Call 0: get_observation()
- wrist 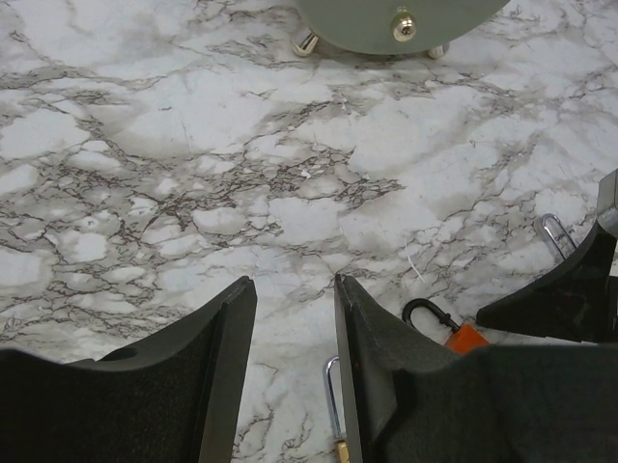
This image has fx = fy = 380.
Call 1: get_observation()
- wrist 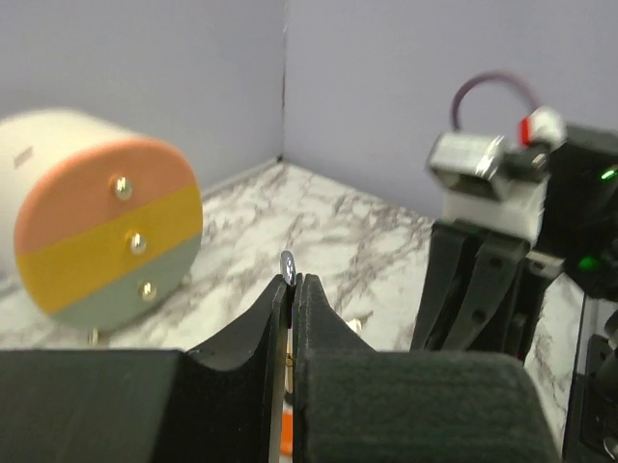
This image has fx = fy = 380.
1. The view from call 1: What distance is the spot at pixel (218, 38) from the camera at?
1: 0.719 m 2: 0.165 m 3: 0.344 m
1
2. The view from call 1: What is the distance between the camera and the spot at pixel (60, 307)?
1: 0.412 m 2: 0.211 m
1
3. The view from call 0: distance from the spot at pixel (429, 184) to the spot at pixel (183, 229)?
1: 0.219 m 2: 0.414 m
1
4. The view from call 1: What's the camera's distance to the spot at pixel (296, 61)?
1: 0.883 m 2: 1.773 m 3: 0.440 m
1
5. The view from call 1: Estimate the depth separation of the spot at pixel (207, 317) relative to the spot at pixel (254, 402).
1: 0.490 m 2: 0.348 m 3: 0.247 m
1
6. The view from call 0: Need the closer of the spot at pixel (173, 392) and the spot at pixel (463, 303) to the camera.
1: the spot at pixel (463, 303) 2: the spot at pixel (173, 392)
2
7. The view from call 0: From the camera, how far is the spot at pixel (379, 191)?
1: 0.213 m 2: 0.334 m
2
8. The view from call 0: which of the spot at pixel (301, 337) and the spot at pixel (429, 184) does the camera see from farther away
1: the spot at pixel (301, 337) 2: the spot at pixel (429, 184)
2
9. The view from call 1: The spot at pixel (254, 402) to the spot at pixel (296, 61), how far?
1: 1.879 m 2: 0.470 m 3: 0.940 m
3
